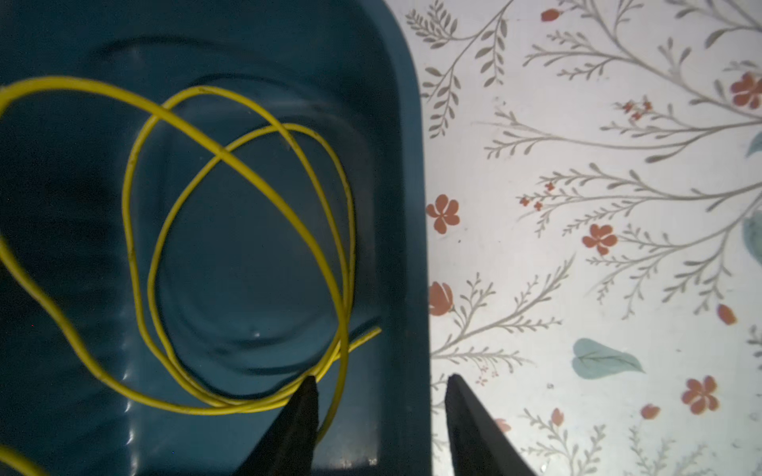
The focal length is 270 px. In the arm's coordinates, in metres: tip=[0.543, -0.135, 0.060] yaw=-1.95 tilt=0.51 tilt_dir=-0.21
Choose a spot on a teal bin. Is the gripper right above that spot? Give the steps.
Teal bin: at (70, 420)
Spot straight below the gripper: (386, 351)
Offset right in the picture ≈ -0.147 m
Offset up in the picture ≈ -0.026 m
Picture right, in the arm's axes = (cos(yaw), sin(yaw)) = (cos(-1.95), sin(-1.95)) = (-0.370, -0.929)
Picture up, in the arm's axes = (-sin(yaw), cos(yaw)) = (0.929, -0.370)
Move = offset right × picture right + offset up × picture up = -0.147 × (-0.370, -0.929) + (-0.026) × (0.929, -0.370) = (0.030, 0.146) m
Goal = tip + move = (0.543, -0.135) + (0.030, 0.146) = (0.573, 0.011) m
Length of the move = √(0.030² + 0.146²) = 0.149 m
Lined up (within 0.02 m)? 0.149 ≥ 0.02, so no
